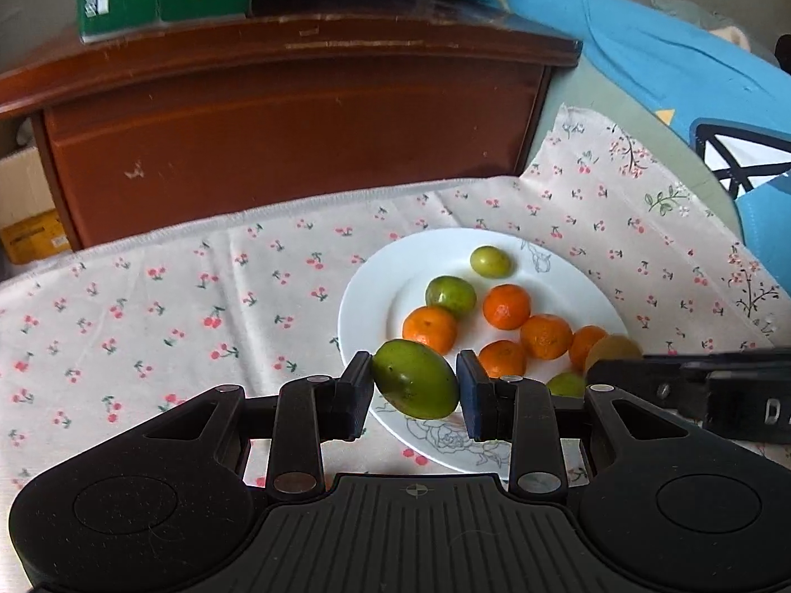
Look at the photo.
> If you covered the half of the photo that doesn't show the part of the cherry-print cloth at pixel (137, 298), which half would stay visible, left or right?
Left.
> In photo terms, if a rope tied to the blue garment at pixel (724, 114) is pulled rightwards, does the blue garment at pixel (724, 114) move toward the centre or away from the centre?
Away from the centre.
